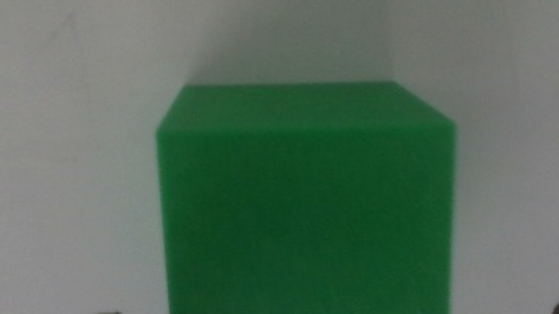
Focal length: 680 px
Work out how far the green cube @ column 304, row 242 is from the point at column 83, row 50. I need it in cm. Looks like 7.1 cm.
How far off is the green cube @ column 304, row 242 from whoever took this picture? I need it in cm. Close to 11.3 cm.
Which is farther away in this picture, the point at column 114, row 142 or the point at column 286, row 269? the point at column 114, row 142
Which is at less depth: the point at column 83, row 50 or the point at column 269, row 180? The nearer one is the point at column 269, row 180.
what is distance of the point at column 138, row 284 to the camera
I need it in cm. The point at column 138, row 284 sits about 16.5 cm away.
